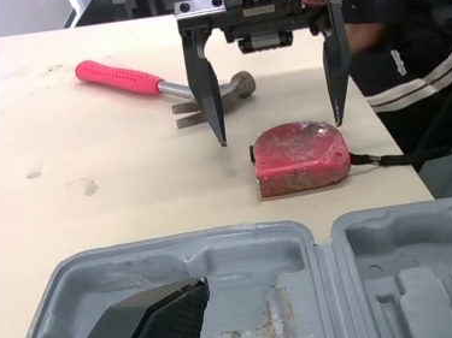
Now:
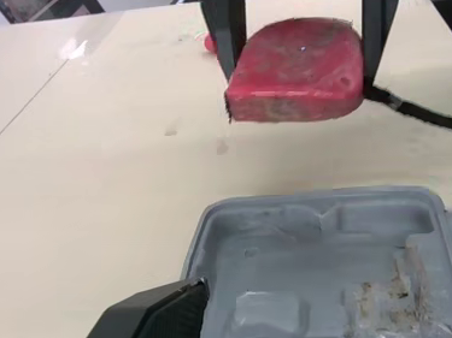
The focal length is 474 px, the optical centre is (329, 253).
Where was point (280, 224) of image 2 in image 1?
[144, 274]
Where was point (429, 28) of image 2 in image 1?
[311, 48]
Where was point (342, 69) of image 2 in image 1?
moved
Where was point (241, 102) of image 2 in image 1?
moved
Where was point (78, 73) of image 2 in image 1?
out of view
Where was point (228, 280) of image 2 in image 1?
out of view
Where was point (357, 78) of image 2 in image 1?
moved
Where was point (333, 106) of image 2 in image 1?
moved
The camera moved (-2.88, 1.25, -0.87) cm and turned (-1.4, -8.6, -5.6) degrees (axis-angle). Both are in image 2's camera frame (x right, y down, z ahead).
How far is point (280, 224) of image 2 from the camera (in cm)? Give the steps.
Match in image 1: (144, 274)
Lens distortion: small
Corrected for the turn = (144, 274) rotated by (1.4, 8.6, 5.6) degrees = (221, 248)
Disparity in x = 221 - 280 = -59 px
Pixels from centre = 221 - 329 = -108 px
Depth = (focal length * move right - pixels from centre * move ahead) / disparity = (474 * (-2.88) - (-108) * (-0.87)) / (-59) = (-1365.12 - 93.96) / (-59) = -1459.08 / (-59) = 24.7 cm
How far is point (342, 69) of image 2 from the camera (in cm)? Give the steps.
Match in image 1: it moved, so can't triangulate
Depth ≈ 19.1 cm
